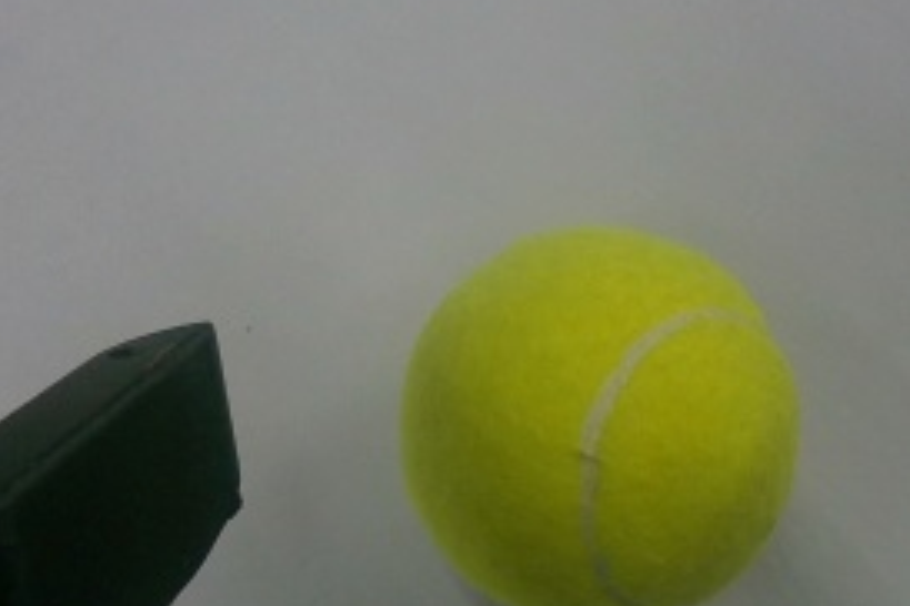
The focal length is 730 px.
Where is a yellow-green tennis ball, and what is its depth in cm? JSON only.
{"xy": [601, 391], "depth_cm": 9.5}
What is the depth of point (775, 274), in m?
0.16
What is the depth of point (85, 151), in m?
0.17
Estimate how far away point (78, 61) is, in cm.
17.9
